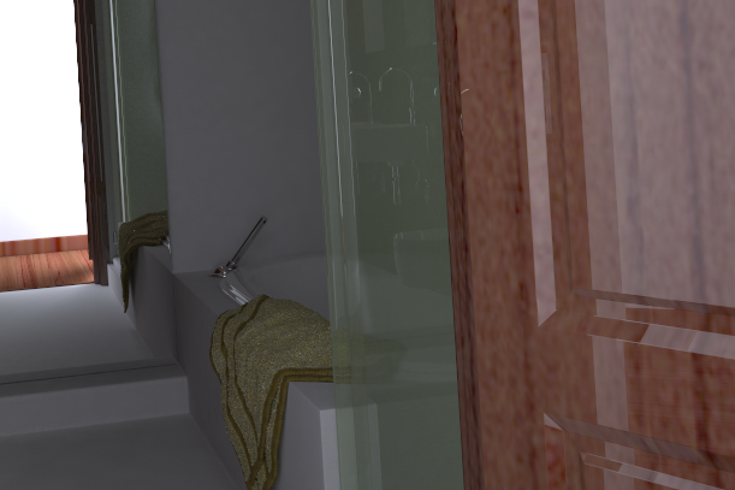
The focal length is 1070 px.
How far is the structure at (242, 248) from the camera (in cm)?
372.7
